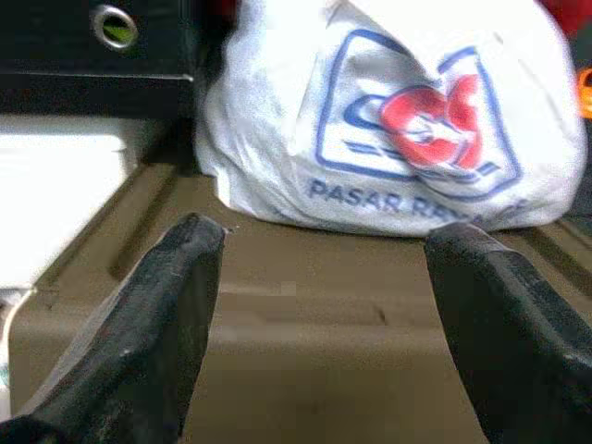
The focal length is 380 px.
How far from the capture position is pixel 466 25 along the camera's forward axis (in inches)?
9.59

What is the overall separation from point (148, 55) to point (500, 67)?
0.234 meters

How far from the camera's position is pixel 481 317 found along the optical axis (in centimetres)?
7.4

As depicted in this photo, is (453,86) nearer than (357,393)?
No

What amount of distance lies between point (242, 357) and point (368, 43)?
20.3 cm

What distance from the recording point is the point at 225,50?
0.310 meters

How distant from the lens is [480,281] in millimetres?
74

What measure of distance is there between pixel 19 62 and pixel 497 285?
0.985ft

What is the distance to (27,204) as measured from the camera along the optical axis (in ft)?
1.038

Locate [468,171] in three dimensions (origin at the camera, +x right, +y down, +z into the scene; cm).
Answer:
(11.3, -3.1, 24.4)

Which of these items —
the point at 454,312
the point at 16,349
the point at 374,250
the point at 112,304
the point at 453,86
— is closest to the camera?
the point at 112,304

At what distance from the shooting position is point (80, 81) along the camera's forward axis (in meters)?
0.255

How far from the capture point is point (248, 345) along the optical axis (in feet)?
0.600

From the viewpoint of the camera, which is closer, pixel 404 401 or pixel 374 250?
pixel 404 401

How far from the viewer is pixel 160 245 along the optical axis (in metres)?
0.077

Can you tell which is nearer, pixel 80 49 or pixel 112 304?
pixel 112 304

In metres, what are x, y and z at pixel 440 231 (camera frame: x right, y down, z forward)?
(0.037, 0.003, 0.096)

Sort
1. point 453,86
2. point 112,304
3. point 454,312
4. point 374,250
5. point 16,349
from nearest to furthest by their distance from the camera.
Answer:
point 112,304, point 454,312, point 16,349, point 453,86, point 374,250

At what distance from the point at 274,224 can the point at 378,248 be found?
83 mm

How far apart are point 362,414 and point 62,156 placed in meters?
0.282

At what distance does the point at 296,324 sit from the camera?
192 millimetres

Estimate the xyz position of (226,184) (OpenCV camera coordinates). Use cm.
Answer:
(-5.7, -2.9, 31.6)

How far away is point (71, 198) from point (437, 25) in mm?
307
